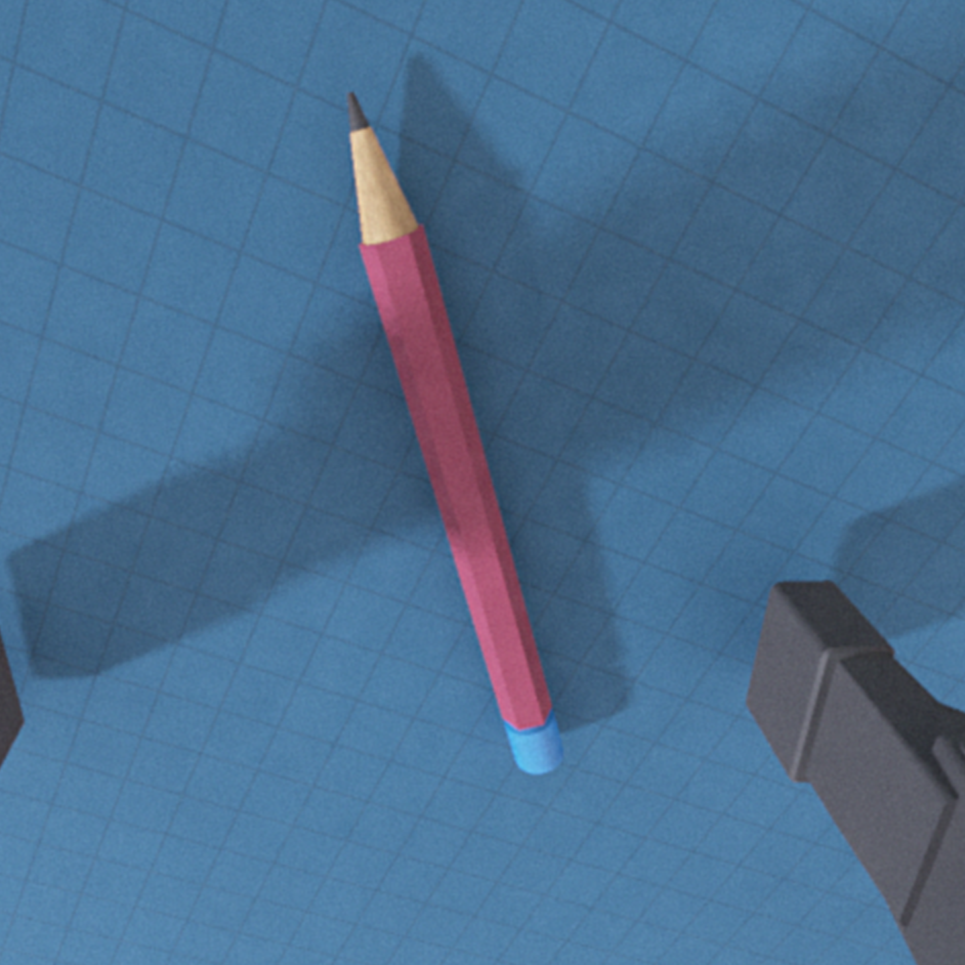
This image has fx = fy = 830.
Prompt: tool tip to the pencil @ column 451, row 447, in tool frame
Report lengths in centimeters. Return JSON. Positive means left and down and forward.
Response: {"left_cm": -0.9, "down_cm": -3.4, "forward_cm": -0.1}

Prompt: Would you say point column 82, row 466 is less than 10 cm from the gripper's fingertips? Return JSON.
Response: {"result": true}

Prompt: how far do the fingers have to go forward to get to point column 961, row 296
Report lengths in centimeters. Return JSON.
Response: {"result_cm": 0.7}

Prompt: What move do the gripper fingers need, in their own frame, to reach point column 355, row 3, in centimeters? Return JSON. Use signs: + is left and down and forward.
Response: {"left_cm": 0.3, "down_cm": -8.4, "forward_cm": 0.7}

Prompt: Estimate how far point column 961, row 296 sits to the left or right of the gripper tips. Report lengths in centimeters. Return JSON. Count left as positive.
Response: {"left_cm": -7.5}

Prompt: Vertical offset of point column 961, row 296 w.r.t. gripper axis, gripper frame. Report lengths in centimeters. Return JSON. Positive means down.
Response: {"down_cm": -5.1}

